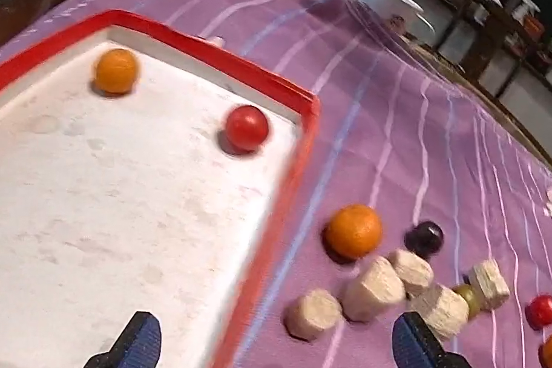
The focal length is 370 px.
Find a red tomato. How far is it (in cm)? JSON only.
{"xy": [247, 124], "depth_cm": 23.7}
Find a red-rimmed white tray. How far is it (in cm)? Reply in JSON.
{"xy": [1, 242], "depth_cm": 14.6}
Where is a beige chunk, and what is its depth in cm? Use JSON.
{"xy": [374, 291], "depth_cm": 18.9}
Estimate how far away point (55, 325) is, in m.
0.14
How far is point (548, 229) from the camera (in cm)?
40.9
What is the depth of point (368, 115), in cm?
36.0
